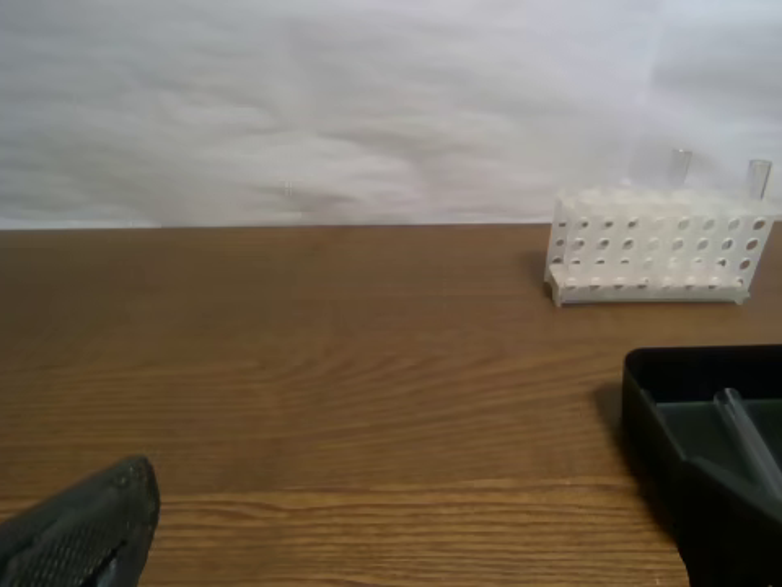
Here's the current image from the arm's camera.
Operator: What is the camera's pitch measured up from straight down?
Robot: 59 degrees
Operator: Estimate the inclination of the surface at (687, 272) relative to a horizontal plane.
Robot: 88 degrees
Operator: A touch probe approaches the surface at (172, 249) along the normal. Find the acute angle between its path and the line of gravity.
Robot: 0 degrees
